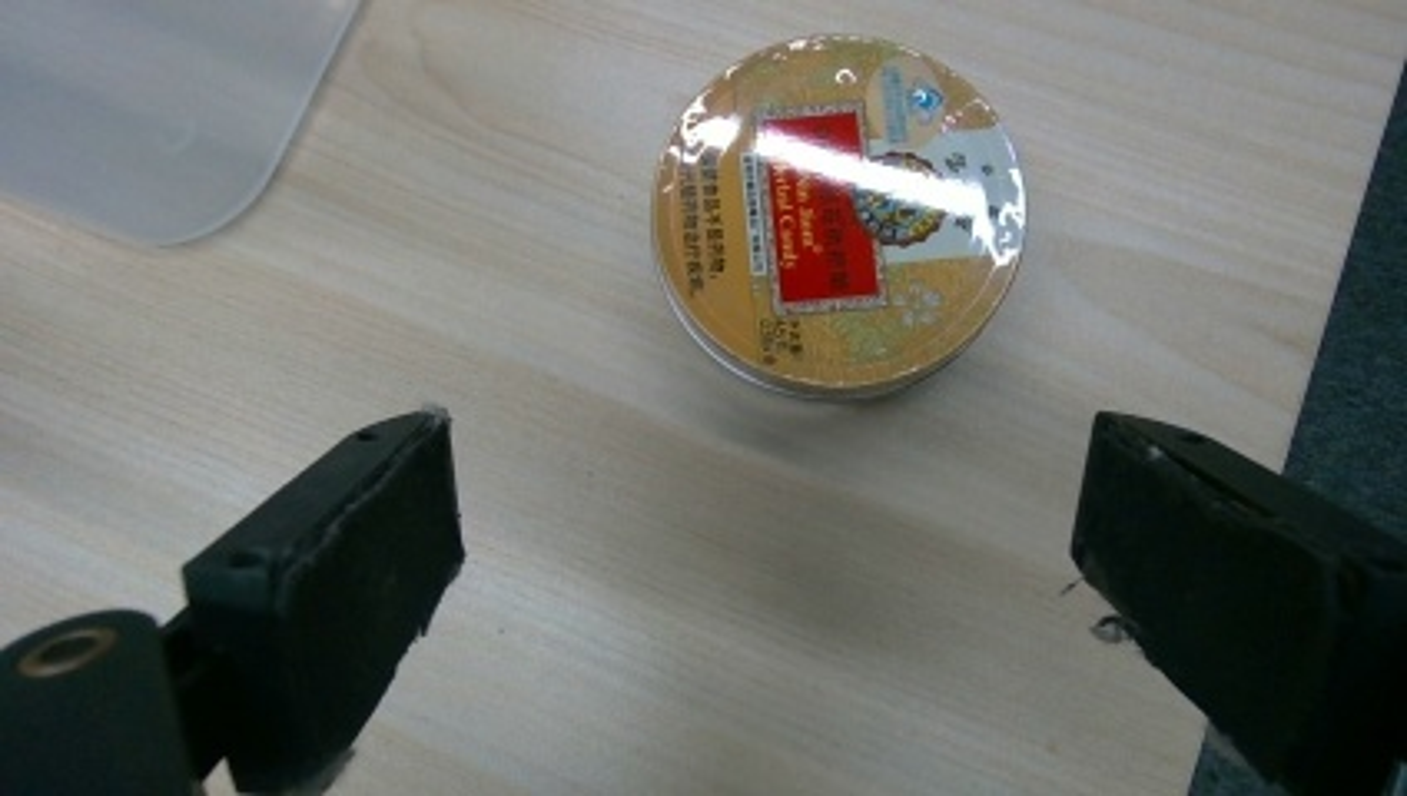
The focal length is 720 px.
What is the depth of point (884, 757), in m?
0.144
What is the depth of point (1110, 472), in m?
0.088
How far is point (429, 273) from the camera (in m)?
0.164
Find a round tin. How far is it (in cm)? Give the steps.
Pixel: (841, 194)
Edge pixels: (655, 217), (1023, 217)
Size in pixels = 1023 - 655 = 368 px
Physical size ~ 6.7 cm
Distance from the camera = focal length * physical size / size in pixels = 720 * 6.7 / 368 = 13.1 cm
